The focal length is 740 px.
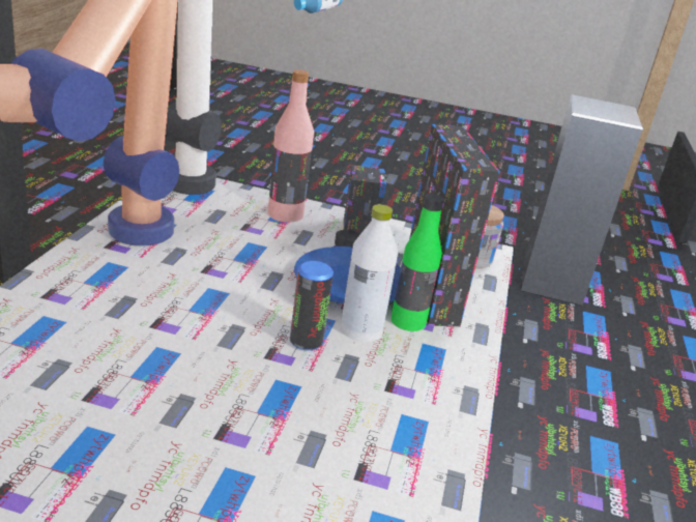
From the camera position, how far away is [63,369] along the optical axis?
1.029 metres

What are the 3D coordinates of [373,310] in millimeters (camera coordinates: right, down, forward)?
(40, 77, 1159)

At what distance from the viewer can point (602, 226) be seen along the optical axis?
256.9 cm

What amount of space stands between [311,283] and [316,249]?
362mm

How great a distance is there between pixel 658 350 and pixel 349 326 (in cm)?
171.8

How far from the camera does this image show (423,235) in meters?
1.161

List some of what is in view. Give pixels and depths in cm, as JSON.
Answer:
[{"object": "can", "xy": [311, 305], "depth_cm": 109.9}, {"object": "box", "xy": [363, 197], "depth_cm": 146.7}, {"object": "bottle", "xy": [418, 269], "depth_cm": 117.5}]

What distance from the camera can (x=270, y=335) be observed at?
1168 millimetres

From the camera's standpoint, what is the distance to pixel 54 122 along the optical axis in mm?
895

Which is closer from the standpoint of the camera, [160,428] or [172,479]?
[172,479]

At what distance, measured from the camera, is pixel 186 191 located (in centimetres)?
156.5

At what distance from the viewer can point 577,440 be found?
205.3cm

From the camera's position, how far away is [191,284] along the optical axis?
1.266 metres

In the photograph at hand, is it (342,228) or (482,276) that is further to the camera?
(342,228)

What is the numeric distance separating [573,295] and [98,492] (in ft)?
7.121

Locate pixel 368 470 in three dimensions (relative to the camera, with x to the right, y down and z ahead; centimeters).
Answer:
(2.6, 26.6, 93.9)

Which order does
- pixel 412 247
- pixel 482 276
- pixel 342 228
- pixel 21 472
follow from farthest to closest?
pixel 342 228 → pixel 482 276 → pixel 412 247 → pixel 21 472

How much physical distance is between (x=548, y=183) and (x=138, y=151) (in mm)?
1781
